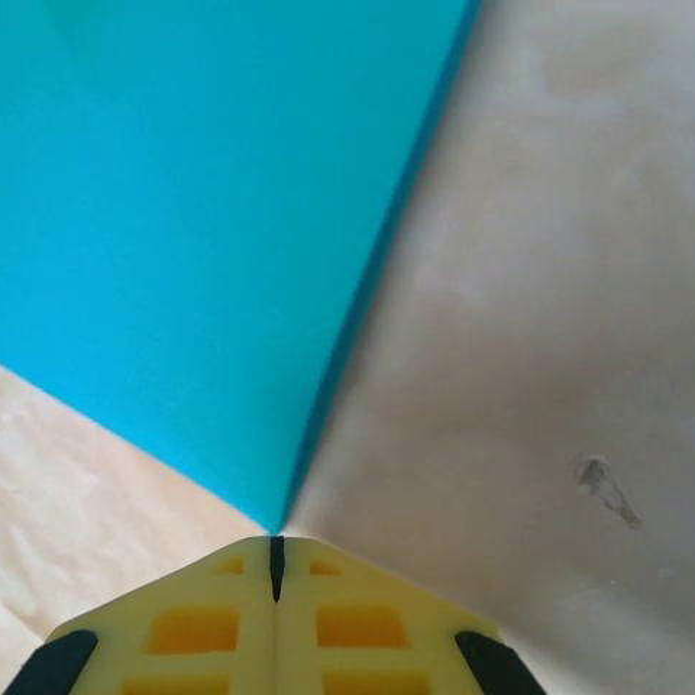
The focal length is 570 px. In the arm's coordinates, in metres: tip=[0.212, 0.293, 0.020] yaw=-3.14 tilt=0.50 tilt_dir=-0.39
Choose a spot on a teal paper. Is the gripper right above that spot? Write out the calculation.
Teal paper: at (177, 177)
Going straight down, the gripper lands at: (307, 533)
Error right in the image ≈ -0.024 m
Error up in the image ≈ 0.063 m
Image right, in the arm's axes = (cos(yaw), sin(yaw)) = (cos(-3.14), sin(-3.14)) = (-1.000, -0.002)
Image up, in the arm's axes = (-sin(yaw), cos(yaw)) = (0.002, -1.000)
Move = error right * image right + error up * image up = -0.024 * (-1.000, -0.002) + 0.063 * (0.002, -1.000) = (0.024, -0.063) m
New position = tip + move = (0.212, 0.293) + (0.024, -0.063) = (0.236, 0.230) m
Distance to move = sqrt(0.024^2 + (-0.063)^2) = 0.067 m
Lined up (within 0.02 m)? 0.067 >= 0.02, so no
